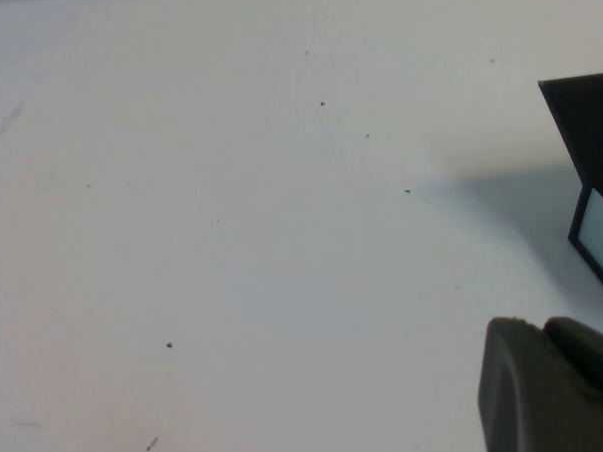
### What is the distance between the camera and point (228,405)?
Around 25.7 cm

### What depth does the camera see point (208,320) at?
Around 29.6 cm

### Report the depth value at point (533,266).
Around 29.7 cm

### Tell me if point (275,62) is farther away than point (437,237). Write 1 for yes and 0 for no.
1

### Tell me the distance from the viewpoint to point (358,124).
Around 41.7 cm

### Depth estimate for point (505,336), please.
Around 10.2 cm

